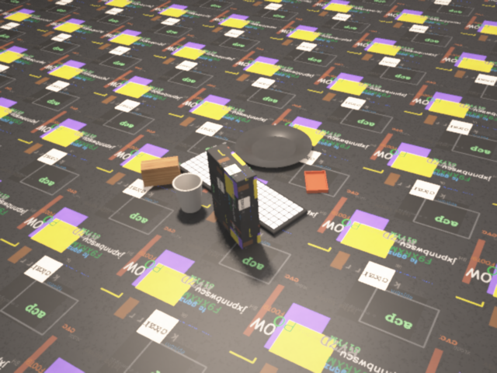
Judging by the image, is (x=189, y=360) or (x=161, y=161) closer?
(x=189, y=360)

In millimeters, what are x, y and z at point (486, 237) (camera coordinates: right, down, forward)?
(602, 129, 1387)

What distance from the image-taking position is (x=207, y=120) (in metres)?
1.93

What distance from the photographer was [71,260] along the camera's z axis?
4.622 feet

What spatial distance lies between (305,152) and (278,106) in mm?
333

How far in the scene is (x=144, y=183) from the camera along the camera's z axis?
5.344 ft

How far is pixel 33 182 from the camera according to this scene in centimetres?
169.2

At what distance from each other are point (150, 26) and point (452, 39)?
1394mm

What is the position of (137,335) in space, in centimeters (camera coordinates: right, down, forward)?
(-24.4, 32.8, 121.0)

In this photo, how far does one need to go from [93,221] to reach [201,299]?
1.433ft

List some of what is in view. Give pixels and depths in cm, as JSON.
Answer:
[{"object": "tray", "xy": [315, 182], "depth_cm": 160.4}, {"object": "box", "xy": [234, 195], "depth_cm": 131.2}]

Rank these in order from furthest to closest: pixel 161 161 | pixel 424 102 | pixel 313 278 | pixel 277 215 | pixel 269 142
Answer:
1. pixel 424 102
2. pixel 269 142
3. pixel 161 161
4. pixel 277 215
5. pixel 313 278

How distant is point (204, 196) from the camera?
1587 millimetres

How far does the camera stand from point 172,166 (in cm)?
160.7

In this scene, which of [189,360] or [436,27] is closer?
[189,360]

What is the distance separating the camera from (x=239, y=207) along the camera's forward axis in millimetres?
1317

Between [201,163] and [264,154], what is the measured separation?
20.2 centimetres

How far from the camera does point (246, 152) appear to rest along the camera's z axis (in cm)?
173.3
